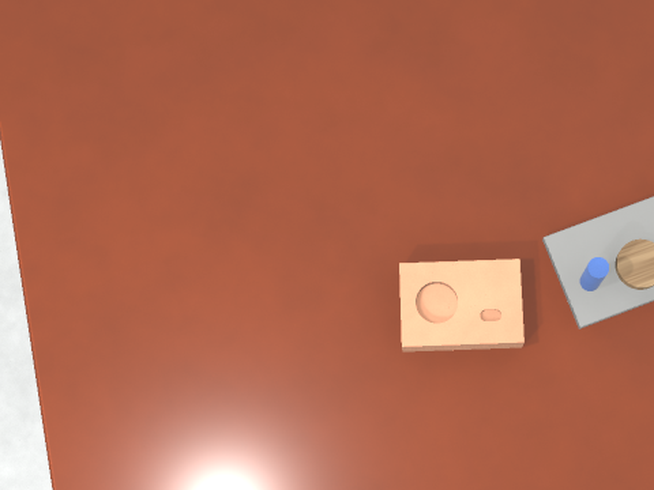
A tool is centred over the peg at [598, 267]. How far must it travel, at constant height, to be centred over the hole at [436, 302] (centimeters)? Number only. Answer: 10
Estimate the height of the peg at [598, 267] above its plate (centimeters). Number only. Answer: 4
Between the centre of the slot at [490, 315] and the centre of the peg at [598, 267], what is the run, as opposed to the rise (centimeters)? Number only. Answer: 7
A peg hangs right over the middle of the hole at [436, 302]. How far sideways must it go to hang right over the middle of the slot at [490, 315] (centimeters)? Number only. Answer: 4
